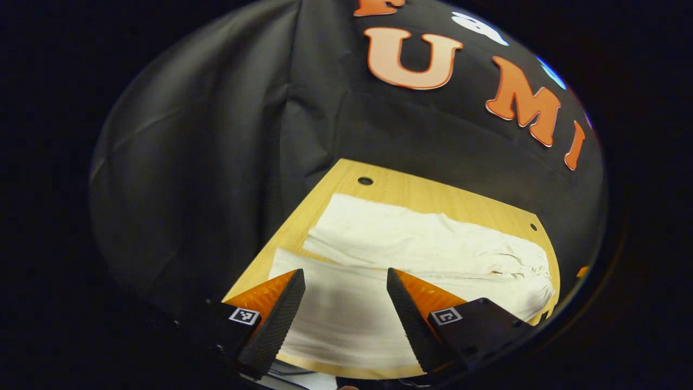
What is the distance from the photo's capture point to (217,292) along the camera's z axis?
51.3cm

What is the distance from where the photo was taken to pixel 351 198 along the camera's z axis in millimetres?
503

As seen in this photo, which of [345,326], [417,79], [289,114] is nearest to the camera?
[345,326]

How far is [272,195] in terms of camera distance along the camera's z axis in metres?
0.678

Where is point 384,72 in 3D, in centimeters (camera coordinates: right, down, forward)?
(12.7, -45.7, 41.2)

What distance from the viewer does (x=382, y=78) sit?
0.428 m

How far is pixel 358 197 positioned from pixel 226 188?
1.454 feet

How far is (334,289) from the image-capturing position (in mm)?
270

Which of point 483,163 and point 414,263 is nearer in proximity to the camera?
point 414,263

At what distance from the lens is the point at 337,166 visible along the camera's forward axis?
0.686 meters

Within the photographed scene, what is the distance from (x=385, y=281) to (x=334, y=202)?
0.276m

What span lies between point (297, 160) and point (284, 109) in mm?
219

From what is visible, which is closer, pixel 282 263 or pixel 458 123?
pixel 282 263

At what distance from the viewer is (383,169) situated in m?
0.697

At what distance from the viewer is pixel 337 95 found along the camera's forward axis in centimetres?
50.1

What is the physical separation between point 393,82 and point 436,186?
18.85 inches

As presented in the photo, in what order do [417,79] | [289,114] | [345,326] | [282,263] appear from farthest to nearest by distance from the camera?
1. [289,114]
2. [417,79]
3. [282,263]
4. [345,326]

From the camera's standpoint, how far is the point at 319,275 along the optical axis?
0.291m

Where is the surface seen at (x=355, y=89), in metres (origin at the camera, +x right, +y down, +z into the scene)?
(0.034, -0.419, 0.484)

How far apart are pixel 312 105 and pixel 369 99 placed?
198 mm

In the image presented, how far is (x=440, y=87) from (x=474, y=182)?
17.56 inches

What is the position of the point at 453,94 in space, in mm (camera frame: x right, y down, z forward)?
(337, -364, 369)

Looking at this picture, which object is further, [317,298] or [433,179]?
[433,179]
